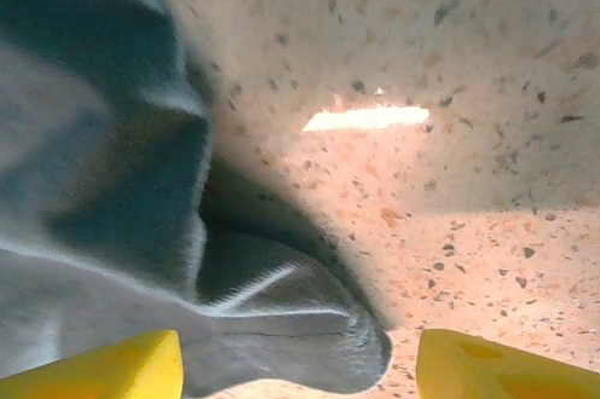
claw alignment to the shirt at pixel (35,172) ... 6 centimetres left, 2 centimetres up
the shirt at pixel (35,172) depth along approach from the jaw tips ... 3 centimetres
